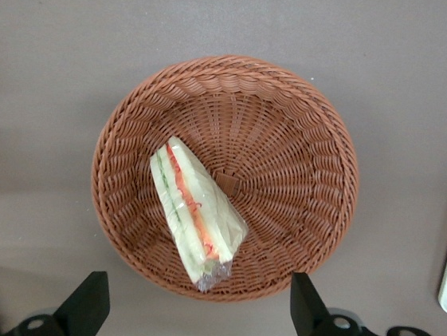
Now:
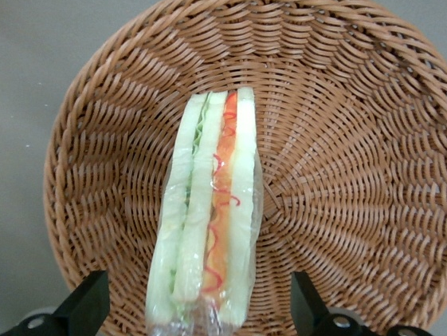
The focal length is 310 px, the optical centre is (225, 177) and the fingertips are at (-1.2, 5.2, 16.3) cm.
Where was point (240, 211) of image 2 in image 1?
[203, 209]
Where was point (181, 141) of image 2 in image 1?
[159, 189]
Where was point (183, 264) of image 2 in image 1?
[192, 249]
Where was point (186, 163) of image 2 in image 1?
[167, 200]
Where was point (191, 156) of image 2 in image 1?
[168, 194]
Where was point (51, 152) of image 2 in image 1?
[99, 215]
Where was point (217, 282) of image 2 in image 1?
[210, 248]
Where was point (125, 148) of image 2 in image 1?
[135, 188]
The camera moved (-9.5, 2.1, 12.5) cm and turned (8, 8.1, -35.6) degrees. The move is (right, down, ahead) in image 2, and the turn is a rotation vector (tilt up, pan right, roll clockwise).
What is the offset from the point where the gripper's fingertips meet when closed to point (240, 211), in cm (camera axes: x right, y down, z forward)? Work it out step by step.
Same point in image 1: (203, 209)
Lens distortion: small
With the camera's turn undone = (203, 209) rotated by (-8, -8.1, 35.6) degrees = (131, 219)
Parallax in x = 131 − 240 = -109 px
Pixels from centre = 131 − 225 = -94 px
Depth = (focal length × move right − pixels from centre × move ahead) / parallax = (310 × (-9.5) − (-94) × 12.5) / (-109) = (-2945 − (-1175)) / (-109) = -1770 / (-109) = 16.2 cm
Right of the camera = (x − centre x) × depth / focal length = (240 − 225) × 16.2 / 310 = 0.8 cm
Down from the camera = (y − centre y) × depth / focal length = (211 − 177) × 16.2 / 310 = 1.8 cm
From the fingertips = (right, down, depth) − fingertips = (0.8, 1.8, 16.2) − (-1.2, 5.2, 16.3) = (2.0, -3.4, -0.1) cm
Is that point where the fingertips would close? no
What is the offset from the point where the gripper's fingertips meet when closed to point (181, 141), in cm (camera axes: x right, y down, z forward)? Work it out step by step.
Same point in image 1: (159, 189)
Lens distortion: small
With the camera's turn undone = (159, 189) rotated by (-8, -8.1, 35.6) degrees = (106, 175)
Parallax in x = 106 − 181 = -75 px
Pixels from centre = 106 − 225 = -119 px
Depth = (focal length × move right − pixels from centre × move ahead) / parallax = (310 × (-9.5) − (-119) × 12.5) / (-75) = (-2945 − (-1487.5)) / (-75) = -1457.5 / (-75) = 19.4 cm
Right of the camera = (x − centre x) × depth / focal length = (181 − 225) × 19.4 / 310 = -2.8 cm
Down from the camera = (y − centre y) × depth / focal length = (141 − 177) × 19.4 / 310 = -2.3 cm
From the fingertips = (right, down, depth) − fingertips = (-2.8, -2.3, 19.4) − (-1.2, 5.2, 16.3) = (-1.6, -7.5, 3.1) cm
Is that point where the fingertips would close? no
